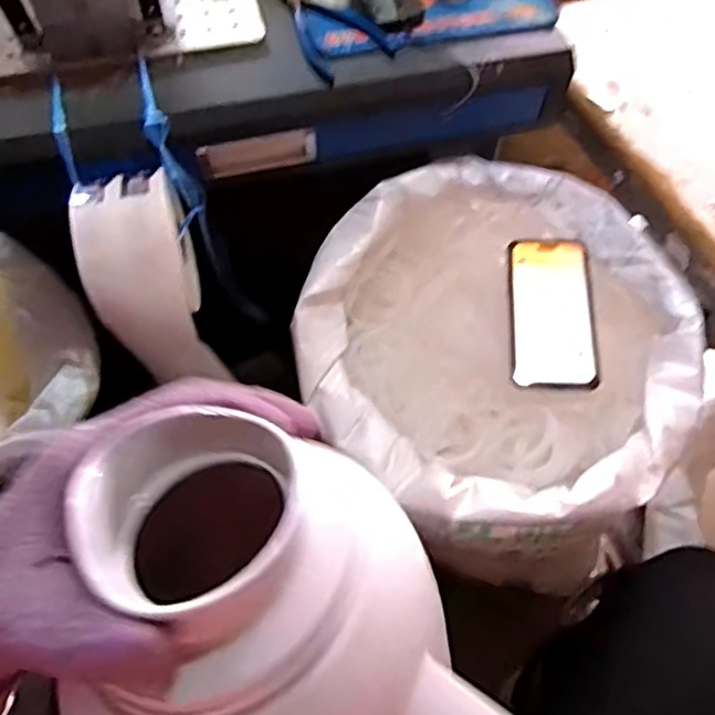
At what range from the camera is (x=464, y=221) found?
69.3 centimetres

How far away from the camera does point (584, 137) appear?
0.663m

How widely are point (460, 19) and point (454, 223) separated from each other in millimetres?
216

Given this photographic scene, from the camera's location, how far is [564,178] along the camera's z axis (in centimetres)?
64.4

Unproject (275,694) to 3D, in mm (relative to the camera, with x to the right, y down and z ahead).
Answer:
(-25, 105, 228)

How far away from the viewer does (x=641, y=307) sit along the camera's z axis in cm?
62.0

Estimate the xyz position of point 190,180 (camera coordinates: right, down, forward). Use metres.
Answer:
(-0.149, -0.160, 0.564)

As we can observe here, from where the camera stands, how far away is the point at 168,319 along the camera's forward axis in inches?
21.19

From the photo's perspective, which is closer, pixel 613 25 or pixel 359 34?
pixel 359 34

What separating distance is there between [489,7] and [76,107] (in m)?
0.405

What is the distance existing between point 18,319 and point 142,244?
353 mm

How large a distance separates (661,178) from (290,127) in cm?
36.3

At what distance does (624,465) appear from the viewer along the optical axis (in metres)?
0.552

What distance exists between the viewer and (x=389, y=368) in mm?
649

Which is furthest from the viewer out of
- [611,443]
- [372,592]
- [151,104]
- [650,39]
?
[650,39]

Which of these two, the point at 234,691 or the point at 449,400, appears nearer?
the point at 234,691

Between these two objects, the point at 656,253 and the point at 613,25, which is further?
the point at 613,25

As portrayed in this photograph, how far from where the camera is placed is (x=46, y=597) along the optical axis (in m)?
0.231

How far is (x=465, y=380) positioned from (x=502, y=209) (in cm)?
20.1

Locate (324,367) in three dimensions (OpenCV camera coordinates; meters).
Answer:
(-0.030, 0.006, 0.626)

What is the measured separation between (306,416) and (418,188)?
16.83 inches

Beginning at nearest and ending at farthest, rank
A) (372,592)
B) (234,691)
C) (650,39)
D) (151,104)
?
(234,691) → (372,592) → (151,104) → (650,39)

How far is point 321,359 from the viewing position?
0.626 metres
